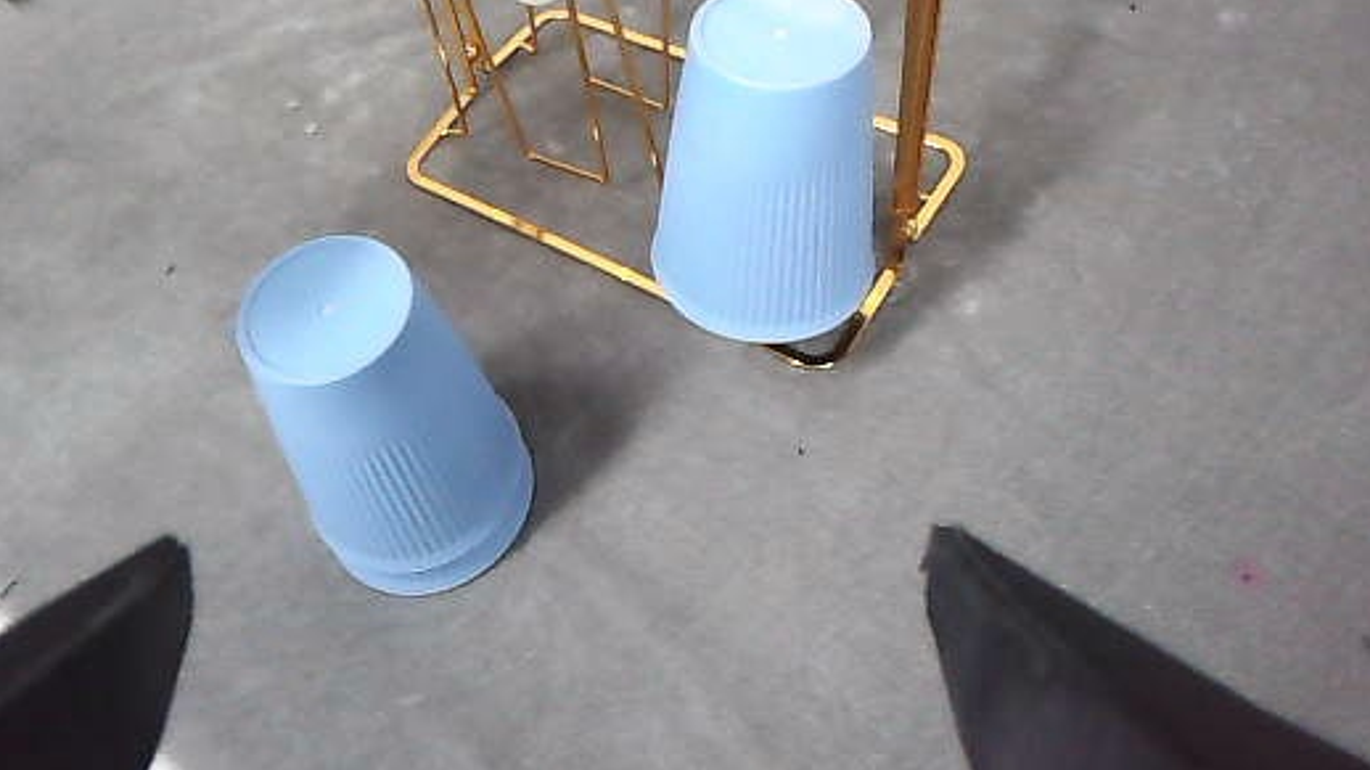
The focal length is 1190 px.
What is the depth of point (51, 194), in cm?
60.3
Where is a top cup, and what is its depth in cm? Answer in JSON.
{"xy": [763, 160], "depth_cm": 37.6}
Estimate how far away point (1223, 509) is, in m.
0.404
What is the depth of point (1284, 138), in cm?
48.8
